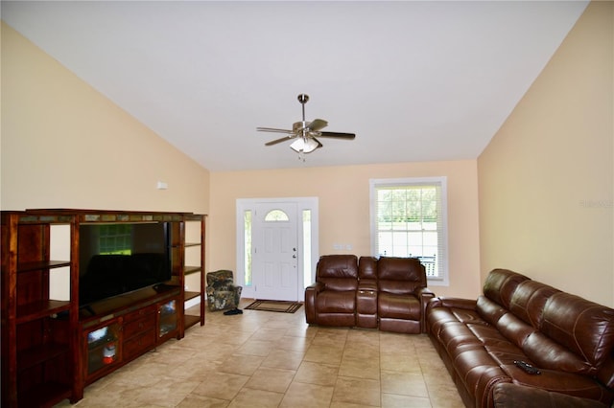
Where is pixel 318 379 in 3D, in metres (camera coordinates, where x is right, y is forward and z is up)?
(0.12, 2.97, -1.75)

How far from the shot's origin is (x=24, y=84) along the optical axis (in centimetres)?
292

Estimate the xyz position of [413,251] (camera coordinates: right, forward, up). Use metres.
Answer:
(1.92, 5.41, -0.86)

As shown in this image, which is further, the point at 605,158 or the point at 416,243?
the point at 416,243

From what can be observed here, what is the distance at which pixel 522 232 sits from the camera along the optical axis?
3.66 metres

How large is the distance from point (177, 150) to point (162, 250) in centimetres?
196

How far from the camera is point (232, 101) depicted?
380 centimetres

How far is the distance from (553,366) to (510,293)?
3.45 ft

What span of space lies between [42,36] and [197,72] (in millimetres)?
1446

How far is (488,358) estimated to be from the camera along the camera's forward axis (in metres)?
2.38

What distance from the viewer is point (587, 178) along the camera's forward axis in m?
2.52

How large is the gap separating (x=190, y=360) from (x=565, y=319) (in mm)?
3590

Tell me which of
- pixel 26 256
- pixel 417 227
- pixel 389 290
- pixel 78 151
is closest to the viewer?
pixel 26 256

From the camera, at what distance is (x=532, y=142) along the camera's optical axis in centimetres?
335

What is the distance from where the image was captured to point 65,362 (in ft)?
8.96

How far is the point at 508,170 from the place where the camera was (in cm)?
396

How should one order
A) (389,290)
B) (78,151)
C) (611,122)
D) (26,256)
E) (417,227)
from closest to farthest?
1. (611,122)
2. (26,256)
3. (78,151)
4. (389,290)
5. (417,227)

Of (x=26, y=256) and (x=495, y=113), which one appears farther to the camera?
(x=495, y=113)

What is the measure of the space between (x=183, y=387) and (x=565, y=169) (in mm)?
4168

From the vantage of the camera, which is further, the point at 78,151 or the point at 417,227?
the point at 417,227

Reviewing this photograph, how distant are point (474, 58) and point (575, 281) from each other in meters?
2.29

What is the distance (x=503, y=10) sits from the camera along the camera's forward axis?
2.43 metres

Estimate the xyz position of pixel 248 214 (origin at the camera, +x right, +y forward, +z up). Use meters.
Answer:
(-1.19, 6.14, -0.21)
